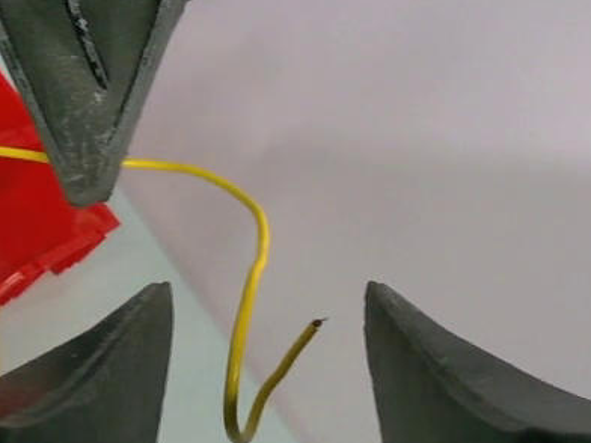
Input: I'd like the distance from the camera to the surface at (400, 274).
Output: I'd estimate 64.8 centimetres.
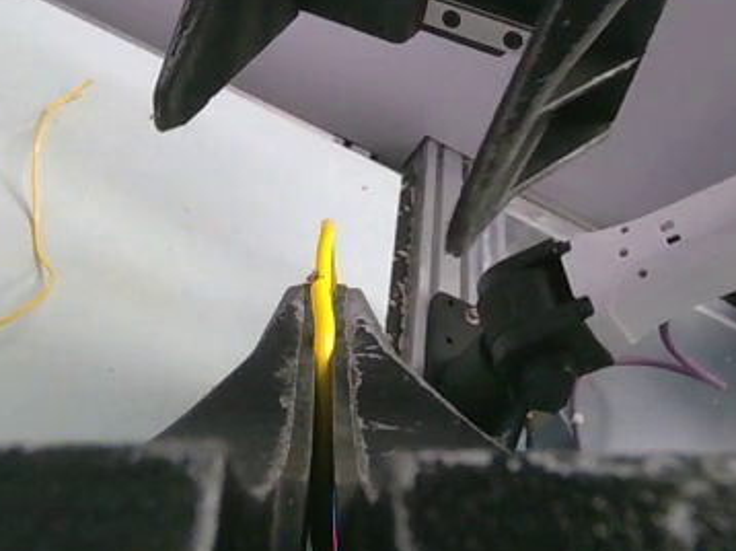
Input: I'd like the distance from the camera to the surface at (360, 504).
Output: I'd estimate 4.4 centimetres.
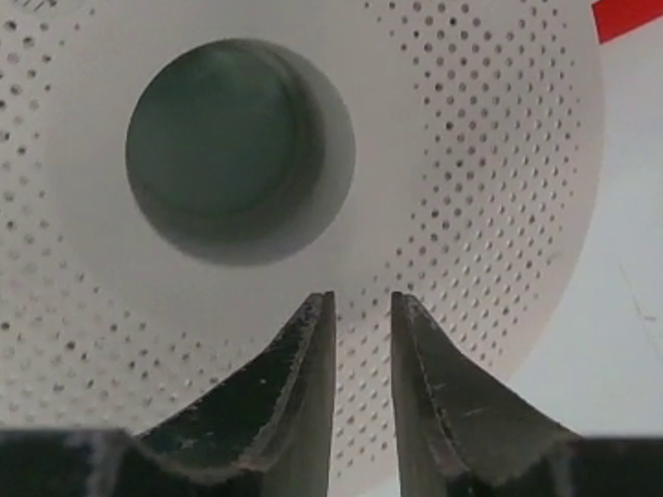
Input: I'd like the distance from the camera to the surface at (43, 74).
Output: I'd estimate 15.3 centimetres.
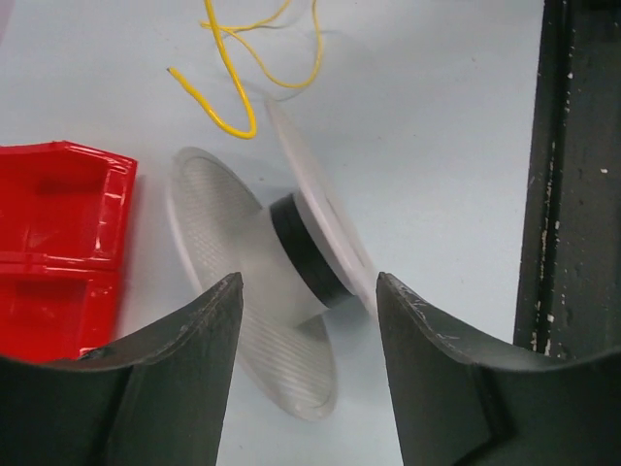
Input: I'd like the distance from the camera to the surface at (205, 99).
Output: I'd estimate 43.0 centimetres.
